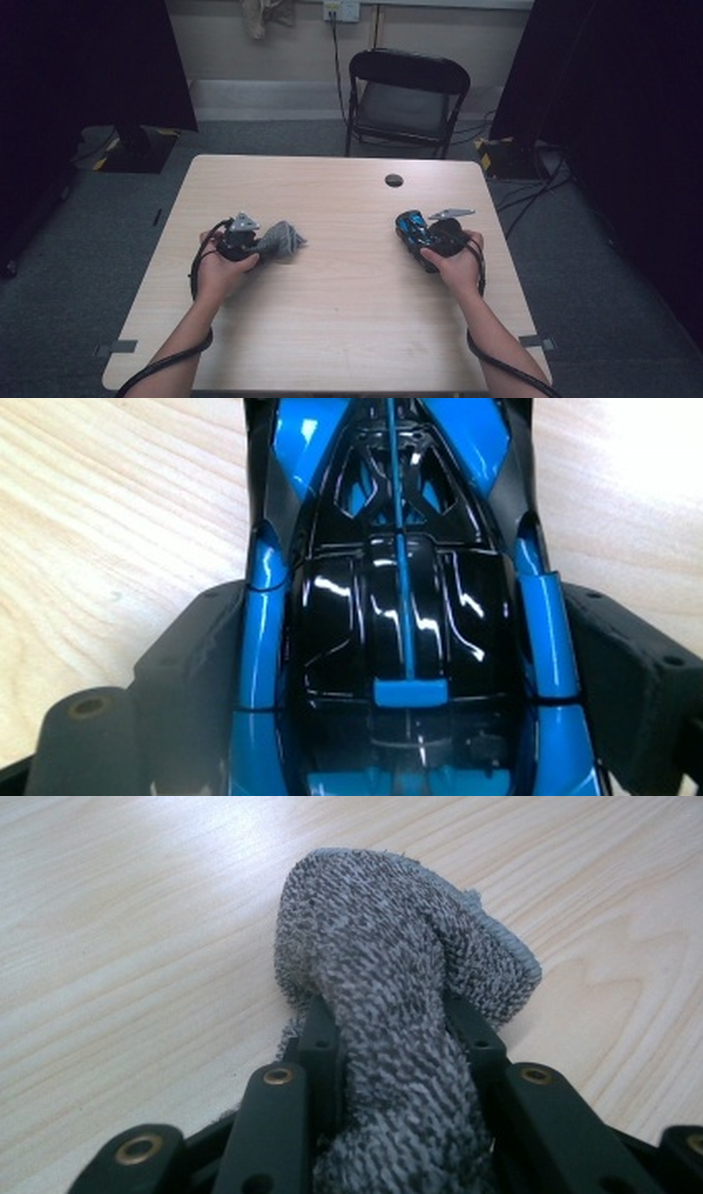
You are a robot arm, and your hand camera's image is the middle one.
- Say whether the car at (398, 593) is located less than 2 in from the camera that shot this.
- no
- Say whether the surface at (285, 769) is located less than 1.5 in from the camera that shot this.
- no
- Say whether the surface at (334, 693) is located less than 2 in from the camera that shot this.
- no
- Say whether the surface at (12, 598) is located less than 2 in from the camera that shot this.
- no
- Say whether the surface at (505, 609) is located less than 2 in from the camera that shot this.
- no
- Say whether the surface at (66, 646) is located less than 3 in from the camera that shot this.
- no
